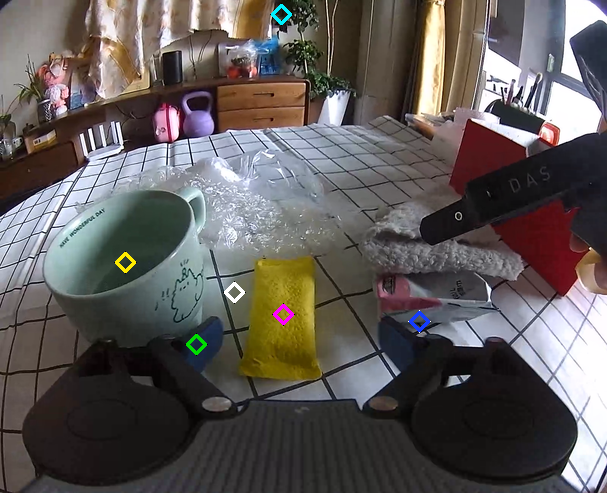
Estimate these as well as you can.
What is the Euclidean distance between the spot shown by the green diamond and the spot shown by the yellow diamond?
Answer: 92 millimeters
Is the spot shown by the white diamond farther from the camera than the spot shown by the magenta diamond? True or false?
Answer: True
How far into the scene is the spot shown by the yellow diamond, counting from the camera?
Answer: 158 millimeters
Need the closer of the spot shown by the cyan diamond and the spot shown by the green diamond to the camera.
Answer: The spot shown by the green diamond
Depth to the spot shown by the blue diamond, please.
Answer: 170 millimeters
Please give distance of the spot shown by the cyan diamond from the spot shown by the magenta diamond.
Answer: 1704 millimeters
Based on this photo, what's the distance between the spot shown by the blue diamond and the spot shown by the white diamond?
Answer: 125 millimeters
